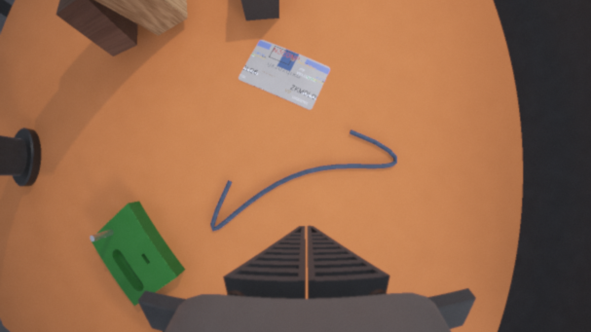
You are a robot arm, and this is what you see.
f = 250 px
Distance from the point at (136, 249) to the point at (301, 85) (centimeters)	25
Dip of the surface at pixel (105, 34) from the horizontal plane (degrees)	90
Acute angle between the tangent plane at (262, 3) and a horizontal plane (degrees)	90
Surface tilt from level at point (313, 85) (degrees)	0
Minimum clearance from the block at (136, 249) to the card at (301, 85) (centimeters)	18
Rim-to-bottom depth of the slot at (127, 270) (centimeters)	1
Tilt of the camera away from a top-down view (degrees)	3
